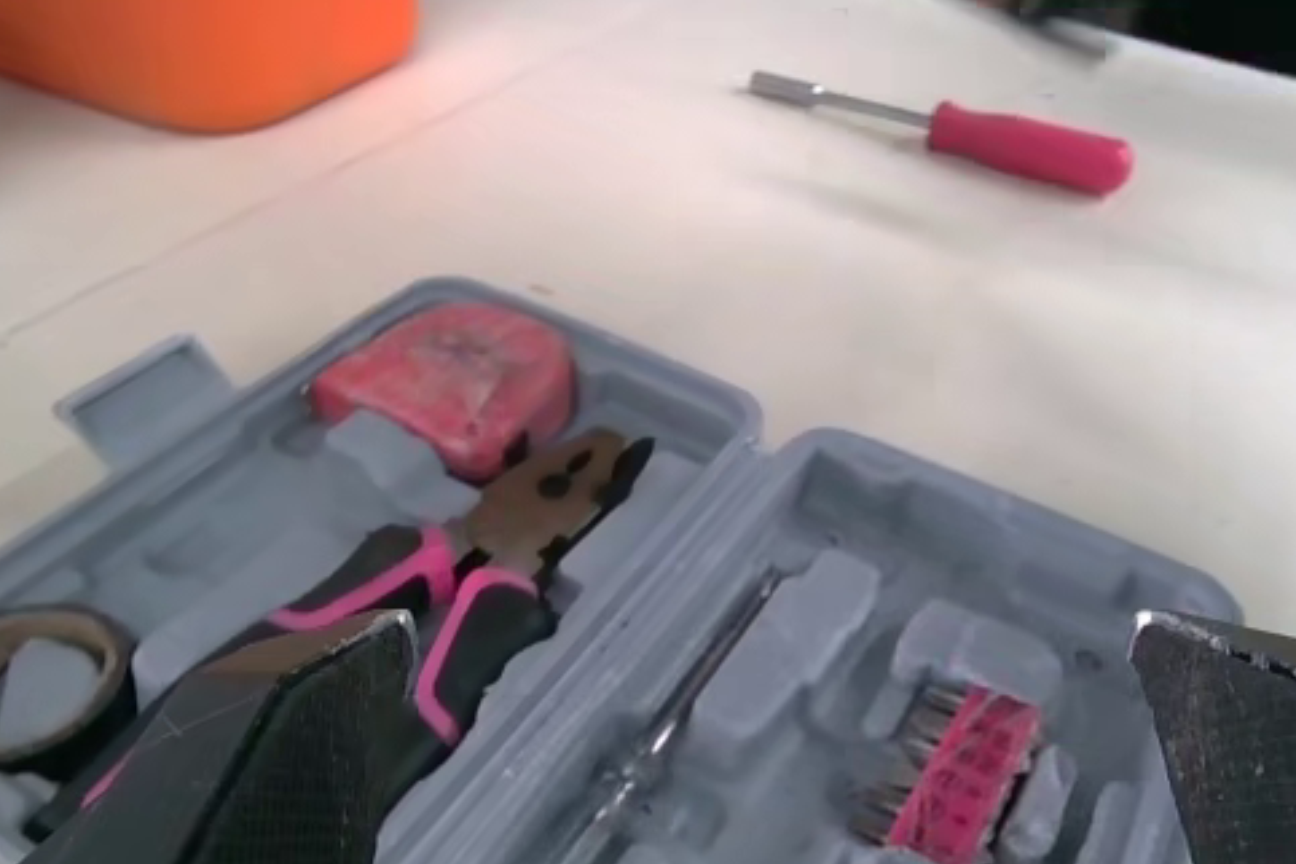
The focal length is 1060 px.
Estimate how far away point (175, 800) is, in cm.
6.4
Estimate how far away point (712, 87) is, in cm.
49.7
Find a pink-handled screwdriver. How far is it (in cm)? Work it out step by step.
Pixel: (1026, 148)
Opposite edges: (749, 83), (1128, 172)
Span in the image = √((1128 − 749)² + (172 − 83)²) = 389 px
Real span ≈ 17.6 cm
Depth = focal length × real span ÷ span in the image = 1060 × 17.6 ÷ 389 = 48.0 cm
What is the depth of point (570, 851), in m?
0.20
